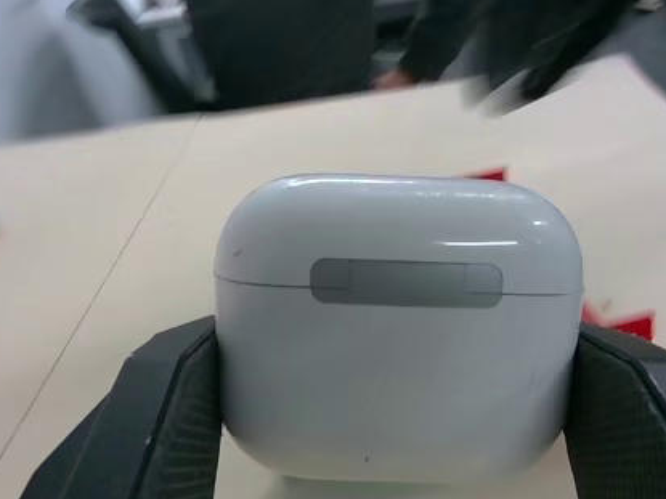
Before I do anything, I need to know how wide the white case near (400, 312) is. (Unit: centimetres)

Around 5.1 centimetres.

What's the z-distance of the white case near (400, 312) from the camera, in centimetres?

Around 8.5 centimetres.

